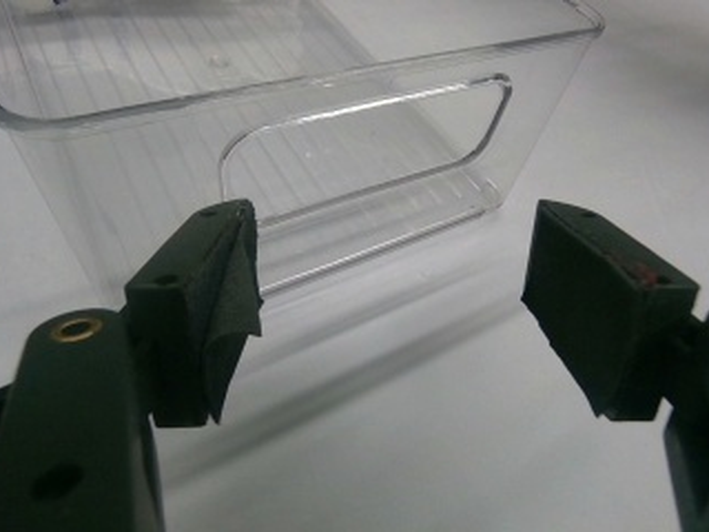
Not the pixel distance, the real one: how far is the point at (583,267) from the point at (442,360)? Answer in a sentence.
The distance separating the point at (583,267) and the point at (442,360) is roughly 0.076 metres.
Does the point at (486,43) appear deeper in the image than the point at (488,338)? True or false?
true
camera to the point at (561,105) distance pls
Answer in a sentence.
Measured from the camera, the point at (561,105) is 0.260 metres away.
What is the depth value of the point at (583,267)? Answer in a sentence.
The point at (583,267) appears at a camera distance of 0.089 metres.
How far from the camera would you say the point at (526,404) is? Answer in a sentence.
From the viewpoint of this photo, the point at (526,404) is 0.152 metres away.
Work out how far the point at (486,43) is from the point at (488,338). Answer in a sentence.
The straight-line distance between the point at (486,43) and the point at (488,338) is 0.202 metres.
